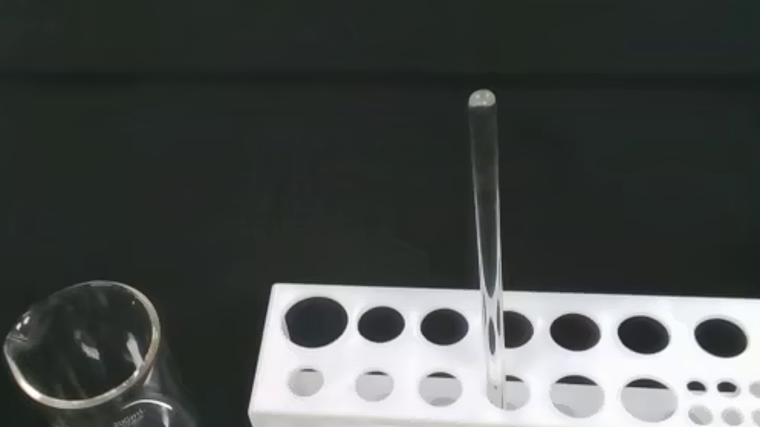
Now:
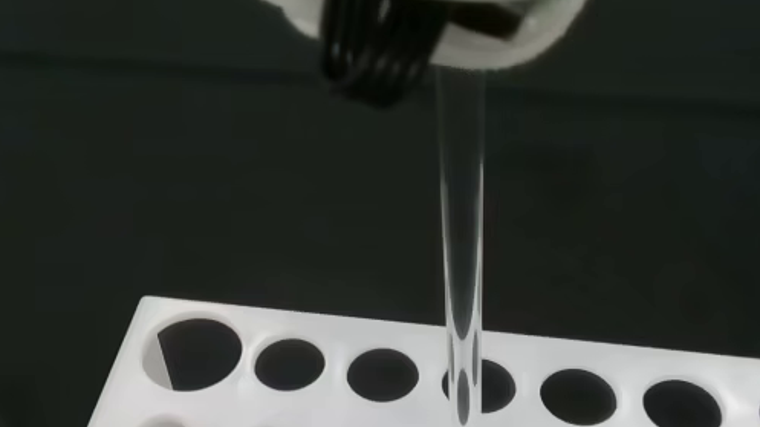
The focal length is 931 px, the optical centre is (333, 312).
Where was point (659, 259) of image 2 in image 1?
[637, 209]
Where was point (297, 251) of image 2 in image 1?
[359, 225]
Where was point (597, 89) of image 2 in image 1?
[584, 66]
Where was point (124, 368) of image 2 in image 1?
[272, 335]
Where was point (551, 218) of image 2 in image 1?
[552, 181]
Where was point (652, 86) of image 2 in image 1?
[629, 60]
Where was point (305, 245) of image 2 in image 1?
[365, 219]
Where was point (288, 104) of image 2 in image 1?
[336, 99]
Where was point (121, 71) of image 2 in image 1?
[198, 80]
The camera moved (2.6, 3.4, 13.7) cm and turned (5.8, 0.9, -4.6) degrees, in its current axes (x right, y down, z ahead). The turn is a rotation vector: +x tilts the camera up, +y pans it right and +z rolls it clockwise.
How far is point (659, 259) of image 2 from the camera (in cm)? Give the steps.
In image 1: (637, 209)
Lens distortion: small
Corrected for the turn = (637, 209) rotated by (-5.8, -0.9, 4.6) degrees = (623, 328)
Shift in y = 328 - 259 = 69 px
Pixels from centre = 328 - 312 = 16 px
Depth = (focal length * move down - pixels from centre * move ahead) / shift = (931 * 3.4 - 16 * 13.7) / 69 = (3165.4 - 219.2) / 69 = 2946.2 / 69 = 42.7 cm
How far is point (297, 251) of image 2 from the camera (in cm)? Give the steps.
In image 1: (359, 225)
Lens distortion: small
Corrected for the turn = (359, 225) rotated by (-5.8, -0.9, 4.6) degrees = (347, 321)
Shift in y = 321 - 251 = 70 px
Pixels from centre = 321 - 312 = 9 px
Depth = (focal length * move down - pixels from centre * move ahead) / shift = (931 * 3.4 - 9 * 13.7) / 70 = (3165.4 - 123.3) / 70 = 3042.1 / 70 = 43.5 cm
